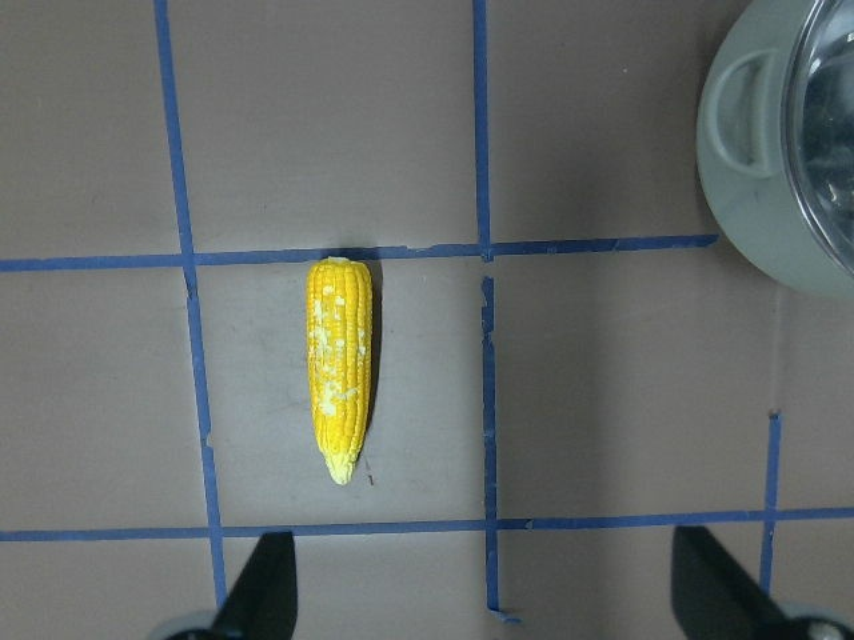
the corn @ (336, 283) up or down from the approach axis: up
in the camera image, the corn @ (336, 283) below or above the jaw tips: above
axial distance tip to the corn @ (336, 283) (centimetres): 29.8
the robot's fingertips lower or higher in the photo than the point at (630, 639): higher
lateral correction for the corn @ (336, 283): left
